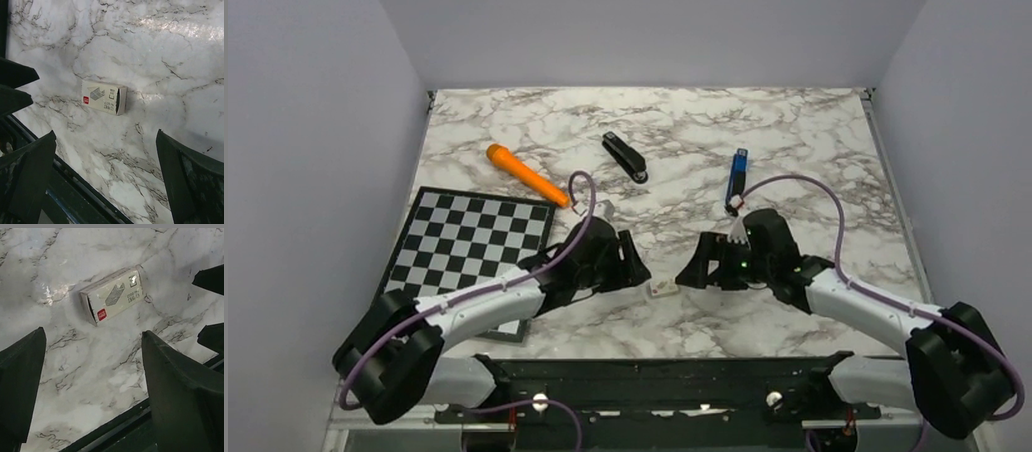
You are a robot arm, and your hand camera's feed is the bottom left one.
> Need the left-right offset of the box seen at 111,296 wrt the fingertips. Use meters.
Right by 0.013 m.
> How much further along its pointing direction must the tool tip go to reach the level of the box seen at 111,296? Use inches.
2.3 in.
